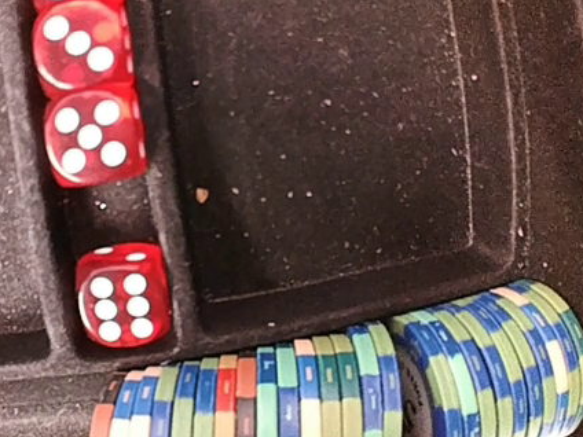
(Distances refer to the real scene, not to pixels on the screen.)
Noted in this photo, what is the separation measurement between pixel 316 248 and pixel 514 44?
6.0cm

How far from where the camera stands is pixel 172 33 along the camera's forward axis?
0.084 meters

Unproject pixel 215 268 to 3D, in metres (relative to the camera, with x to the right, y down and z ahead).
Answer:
(-0.016, 0.010, 0.095)

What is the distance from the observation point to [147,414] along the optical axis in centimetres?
6.9

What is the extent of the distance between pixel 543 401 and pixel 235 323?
6.2cm

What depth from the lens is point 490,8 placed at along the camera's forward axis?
0.285ft

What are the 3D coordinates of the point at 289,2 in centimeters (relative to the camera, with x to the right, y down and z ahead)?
(0.0, -4.4, 8.8)

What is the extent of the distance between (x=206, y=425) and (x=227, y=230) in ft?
0.130

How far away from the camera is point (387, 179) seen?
100mm

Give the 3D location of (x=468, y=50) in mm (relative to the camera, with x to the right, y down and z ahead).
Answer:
(40, -37, 95)

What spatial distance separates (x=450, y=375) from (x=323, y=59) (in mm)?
65

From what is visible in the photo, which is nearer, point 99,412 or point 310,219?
point 99,412

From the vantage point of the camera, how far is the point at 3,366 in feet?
0.249

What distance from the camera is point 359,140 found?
0.097 meters

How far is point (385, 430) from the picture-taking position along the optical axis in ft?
0.231

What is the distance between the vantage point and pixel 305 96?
92 mm

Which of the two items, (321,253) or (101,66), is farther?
(321,253)

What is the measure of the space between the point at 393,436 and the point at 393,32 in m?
0.079

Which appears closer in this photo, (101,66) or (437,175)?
(101,66)

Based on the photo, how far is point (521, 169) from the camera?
9.2 cm
